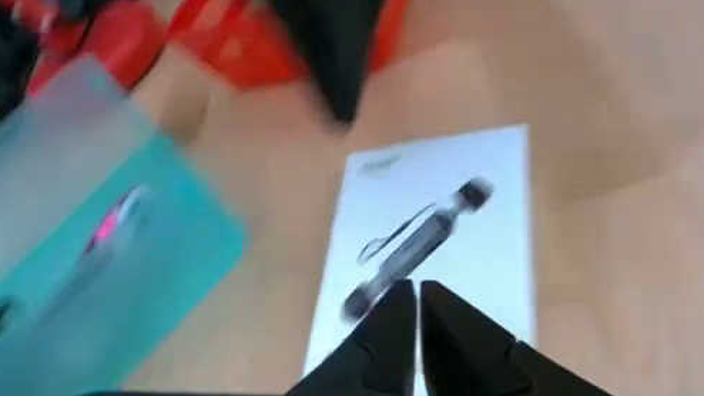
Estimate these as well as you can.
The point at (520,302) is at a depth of 17.0cm.
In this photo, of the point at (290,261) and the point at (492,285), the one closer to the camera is the point at (492,285).
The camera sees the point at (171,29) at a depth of 31.3cm.
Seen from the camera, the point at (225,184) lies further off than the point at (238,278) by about 4.9cm.
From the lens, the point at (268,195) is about 26.6cm away.
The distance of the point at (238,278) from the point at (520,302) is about 14.1cm.
